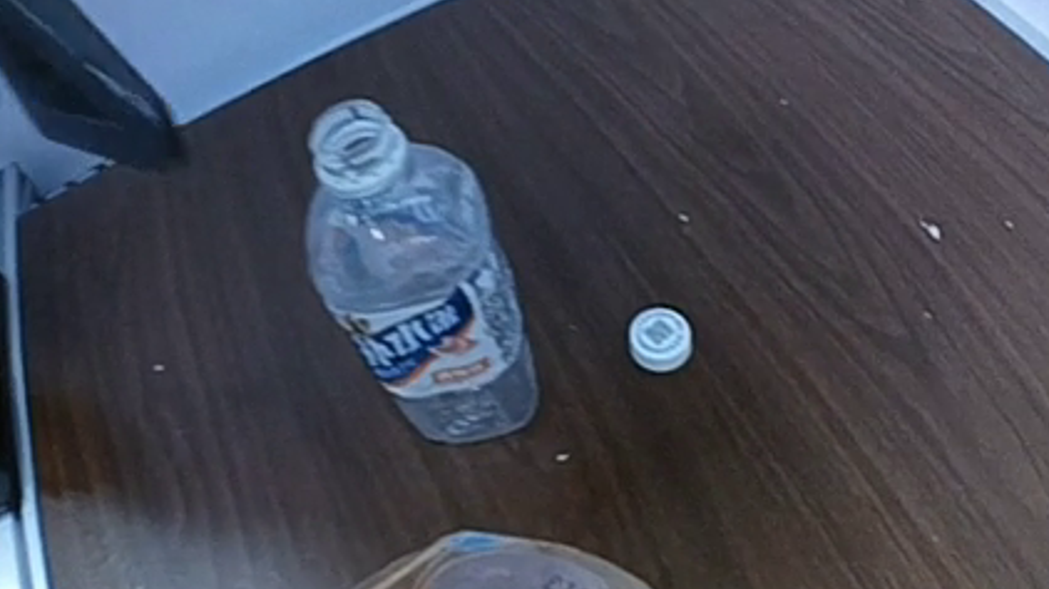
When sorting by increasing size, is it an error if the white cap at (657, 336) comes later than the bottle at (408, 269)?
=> Yes.
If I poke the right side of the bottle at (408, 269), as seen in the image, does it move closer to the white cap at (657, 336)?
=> No.
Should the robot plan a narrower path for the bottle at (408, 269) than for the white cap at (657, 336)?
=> No.
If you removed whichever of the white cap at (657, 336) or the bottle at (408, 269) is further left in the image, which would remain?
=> The white cap.
